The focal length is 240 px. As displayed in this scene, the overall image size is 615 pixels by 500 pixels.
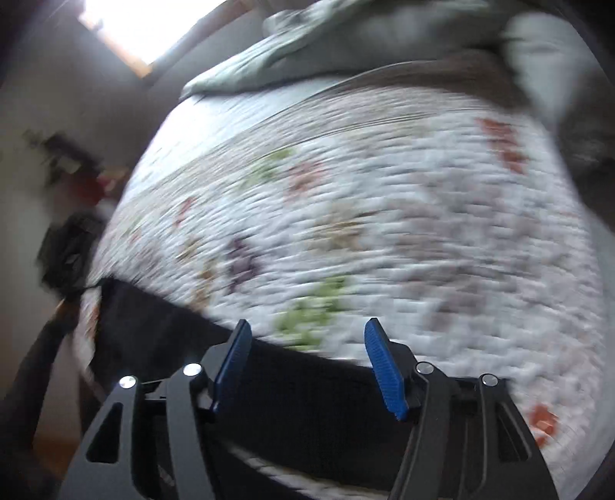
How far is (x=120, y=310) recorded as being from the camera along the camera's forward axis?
376mm

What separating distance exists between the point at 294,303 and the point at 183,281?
20.2 centimetres

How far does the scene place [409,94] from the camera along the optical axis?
11.36 inches

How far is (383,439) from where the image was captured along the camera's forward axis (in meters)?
0.15

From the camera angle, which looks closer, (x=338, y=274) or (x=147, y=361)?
(x=338, y=274)

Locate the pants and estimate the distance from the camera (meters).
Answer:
[161, 339], 0.284 meters

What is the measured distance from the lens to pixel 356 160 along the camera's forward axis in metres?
0.28

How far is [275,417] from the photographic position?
0.20m

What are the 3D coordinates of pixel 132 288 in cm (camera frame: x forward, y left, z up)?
(38.7, 36.5, -6.0)

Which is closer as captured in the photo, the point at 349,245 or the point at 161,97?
the point at 349,245

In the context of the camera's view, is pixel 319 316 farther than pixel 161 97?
No

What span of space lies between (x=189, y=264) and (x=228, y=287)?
0.10 meters

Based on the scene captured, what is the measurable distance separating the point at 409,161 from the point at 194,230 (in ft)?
1.13

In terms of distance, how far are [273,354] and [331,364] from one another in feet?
0.19

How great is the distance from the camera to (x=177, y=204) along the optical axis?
43.6 centimetres

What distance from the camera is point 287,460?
0.17 meters

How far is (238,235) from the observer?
0.31 metres

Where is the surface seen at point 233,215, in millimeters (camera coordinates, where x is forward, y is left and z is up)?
(336, 113, 67)

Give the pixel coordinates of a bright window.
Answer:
[146,23]
